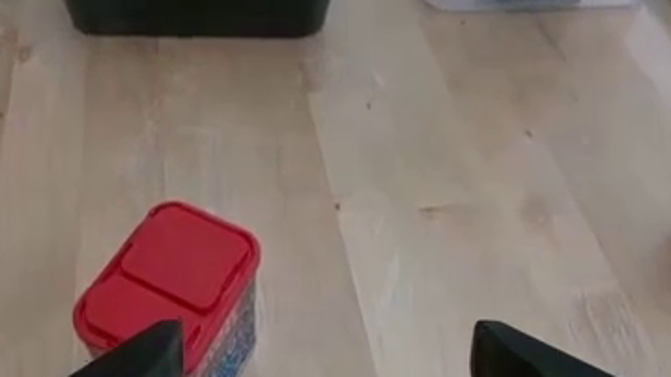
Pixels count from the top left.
(1) So how far away from us is the point at (277, 321) in this picture?
(1) 17.1 cm
(2) 49.3 cm
(3) 29.0 cm
(4) 10.1 cm
Solution: 3
(2) How far away does the point at (266, 131) sit from the point where this was shot?
(1) 36.9 cm
(2) 62.1 cm
Solution: 1
(3) How far does the point at (281, 131) sit from the point at (359, 105)?
(1) 11.0 cm
(2) 5.6 cm
Solution: 2
